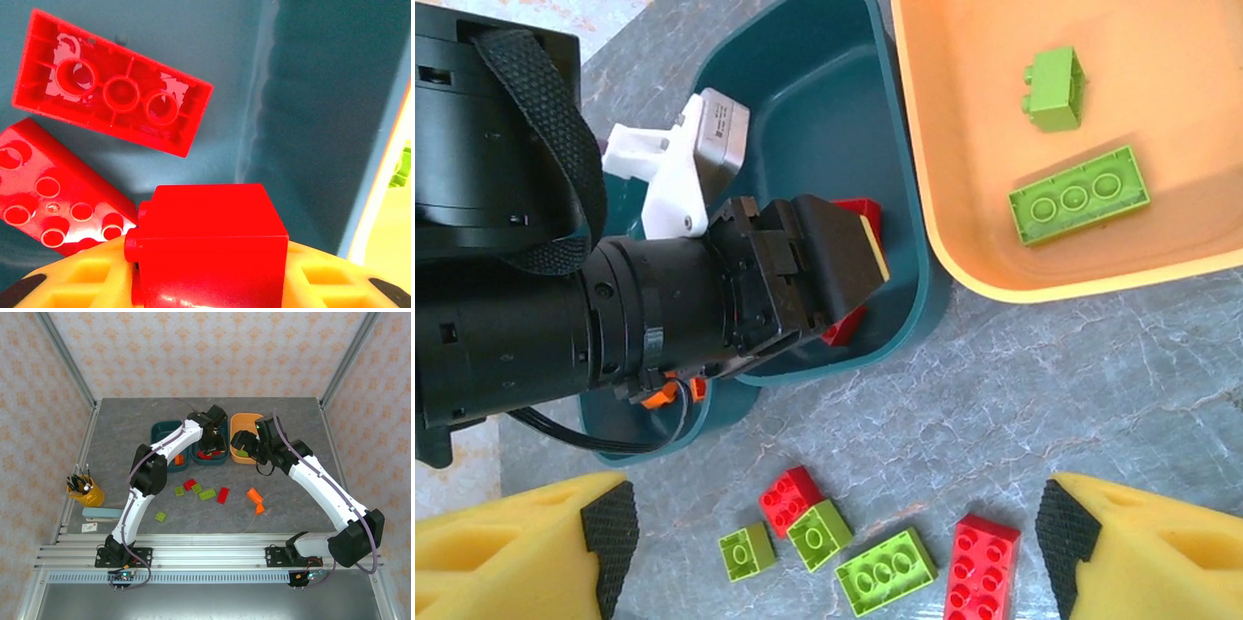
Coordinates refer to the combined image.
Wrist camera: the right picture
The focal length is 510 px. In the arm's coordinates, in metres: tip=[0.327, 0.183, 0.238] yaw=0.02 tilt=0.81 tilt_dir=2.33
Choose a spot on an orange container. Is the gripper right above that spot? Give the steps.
Orange container: pixel (972, 247)
Where the gripper would land: (1073, 408)
Offset right in the image ≈ -0.040 m
Offset up in the image ≈ 0.088 m
Image right, in the arm's axes = (cos(yaw), sin(yaw)) = (cos(0.02), sin(0.02)) = (1.000, 0.020)
Image up, in the arm's axes = (-sin(yaw), cos(yaw)) = (-0.020, 1.000)
Move = offset right × image right + offset up × image up = -0.040 × (1.000, 0.020) + 0.088 × (-0.020, 1.000) = (-0.042, 0.087) m
Goal = tip + move = (0.327, 0.183) + (-0.042, 0.087) = (0.285, 0.270) m
Length of the move = √((-0.042)² + 0.087²) = 0.097 m
Lined up (within 0.02 m)? 0.097 ≥ 0.02, so no
